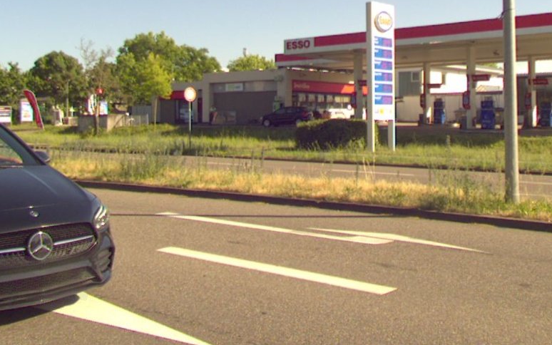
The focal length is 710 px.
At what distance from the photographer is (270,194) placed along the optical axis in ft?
38.2

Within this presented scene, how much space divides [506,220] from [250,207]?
381 cm

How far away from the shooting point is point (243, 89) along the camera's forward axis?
57.4 m

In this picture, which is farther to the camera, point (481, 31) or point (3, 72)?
point (3, 72)

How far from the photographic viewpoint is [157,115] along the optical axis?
76.8 metres

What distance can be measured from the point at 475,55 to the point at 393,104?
11.2 metres

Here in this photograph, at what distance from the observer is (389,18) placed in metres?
31.1

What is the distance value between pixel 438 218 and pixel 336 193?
1.91 m

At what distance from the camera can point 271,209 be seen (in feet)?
35.1

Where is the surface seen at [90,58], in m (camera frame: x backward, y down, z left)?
(-45.95, -7.17, 12.05)

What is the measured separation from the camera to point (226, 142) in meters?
37.8

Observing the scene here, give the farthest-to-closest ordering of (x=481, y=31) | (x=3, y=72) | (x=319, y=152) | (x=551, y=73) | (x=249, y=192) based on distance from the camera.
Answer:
(x=3, y=72), (x=551, y=73), (x=481, y=31), (x=319, y=152), (x=249, y=192)

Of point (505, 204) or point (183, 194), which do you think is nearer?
point (505, 204)

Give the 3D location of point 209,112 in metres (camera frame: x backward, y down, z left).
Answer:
(-59.85, -4.97, 5.60)

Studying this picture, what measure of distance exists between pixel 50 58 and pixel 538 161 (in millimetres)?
57848

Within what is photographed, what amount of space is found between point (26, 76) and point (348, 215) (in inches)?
2594

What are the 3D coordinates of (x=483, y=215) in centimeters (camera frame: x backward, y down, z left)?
(-919, 53, -266)

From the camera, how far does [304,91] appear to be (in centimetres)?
5599

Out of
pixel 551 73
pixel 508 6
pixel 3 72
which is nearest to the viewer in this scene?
pixel 508 6

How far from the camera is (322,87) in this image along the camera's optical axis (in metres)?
57.7

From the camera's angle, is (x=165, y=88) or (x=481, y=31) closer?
(x=481, y=31)

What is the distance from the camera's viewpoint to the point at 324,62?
51.2 m

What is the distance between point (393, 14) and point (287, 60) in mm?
22713
